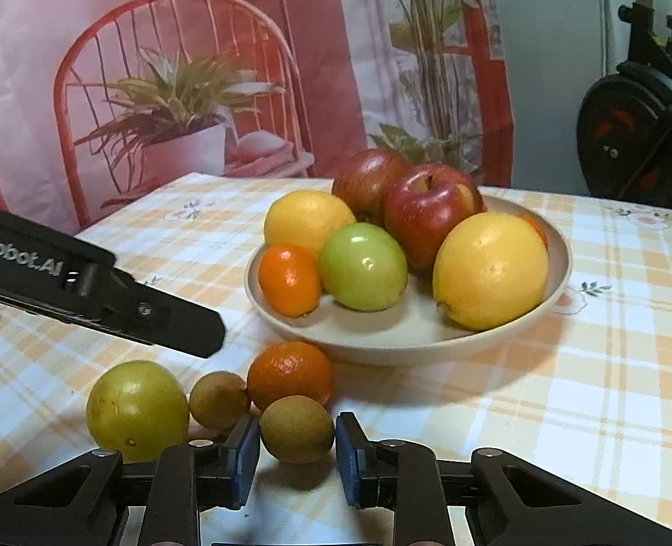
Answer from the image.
farther item, the tangerine at pixel (290, 374) vs the bowl at pixel (558, 285) - The bowl.
sensor-to-pixel (198, 191) distance - 56 cm.
depth at the tablecloth at pixel (644, 409) - 15 cm.
